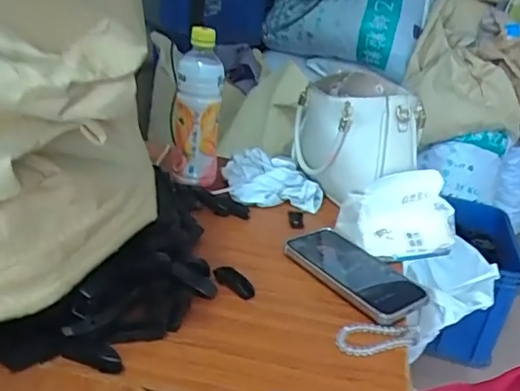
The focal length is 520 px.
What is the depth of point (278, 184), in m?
0.769
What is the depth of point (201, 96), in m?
0.683
